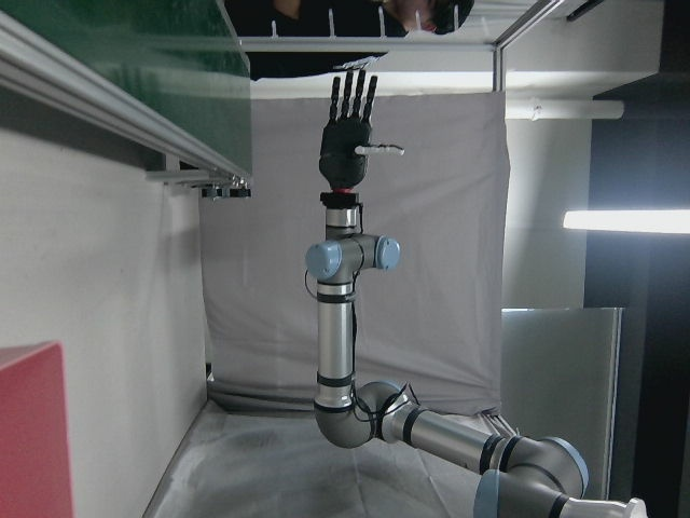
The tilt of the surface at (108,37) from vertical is 89 deg.
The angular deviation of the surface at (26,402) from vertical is 69 deg.
